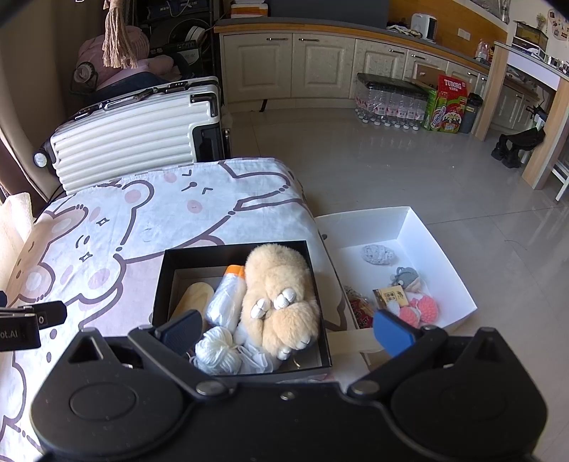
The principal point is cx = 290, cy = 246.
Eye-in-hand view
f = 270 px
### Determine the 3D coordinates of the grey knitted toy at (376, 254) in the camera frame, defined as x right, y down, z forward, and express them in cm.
(21.0, 1.9, 62.1)

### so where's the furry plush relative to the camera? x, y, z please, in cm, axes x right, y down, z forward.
(-0.9, 7.1, 28.1)

